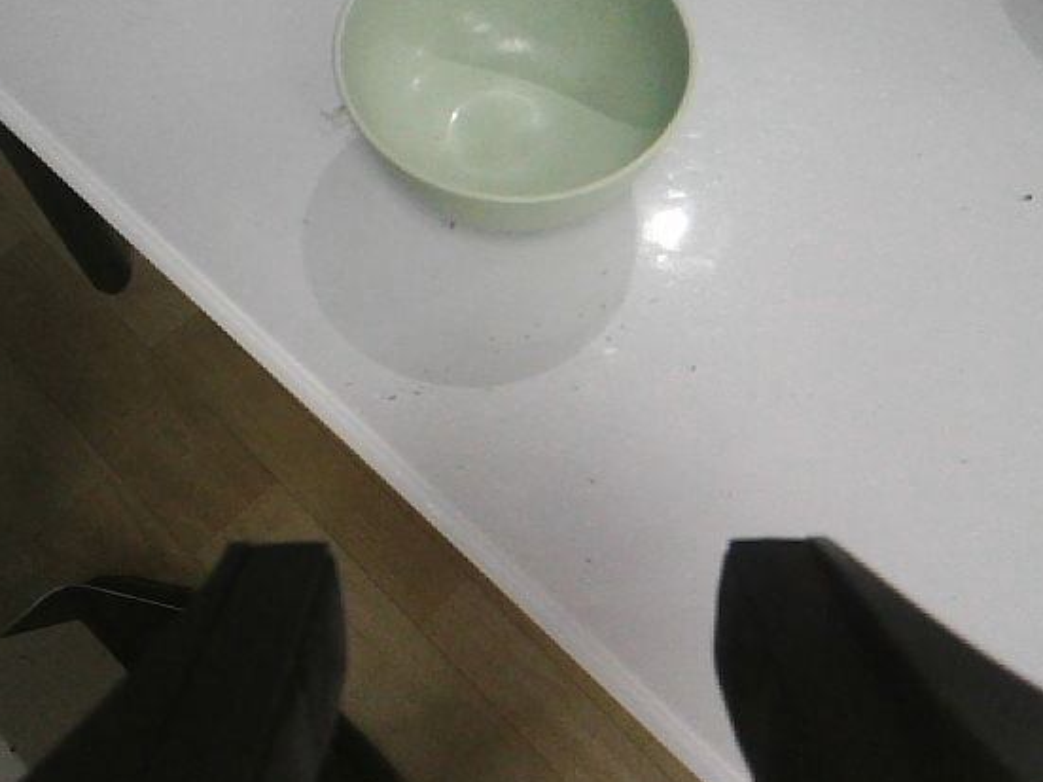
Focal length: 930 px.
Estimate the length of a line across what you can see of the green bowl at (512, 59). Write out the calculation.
True size ≈ 12.8 cm
Edges: (337, 77), (688, 77)
Apparent size = 688 - 337 = 351 px
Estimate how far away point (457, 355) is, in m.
0.358
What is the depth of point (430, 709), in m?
1.028
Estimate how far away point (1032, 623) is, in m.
0.325
